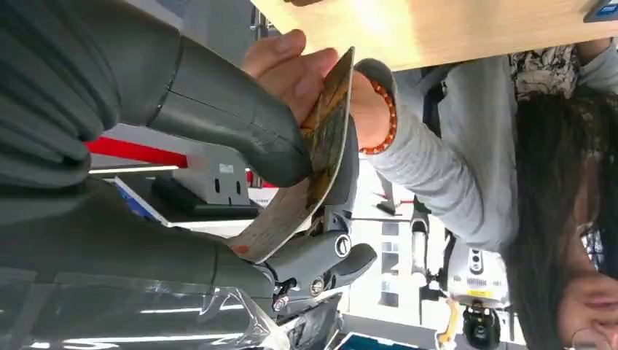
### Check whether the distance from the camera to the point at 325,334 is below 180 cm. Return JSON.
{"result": false}

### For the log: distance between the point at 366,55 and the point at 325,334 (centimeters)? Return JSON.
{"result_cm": 340.6}

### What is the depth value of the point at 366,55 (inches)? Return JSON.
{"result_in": 19.4}

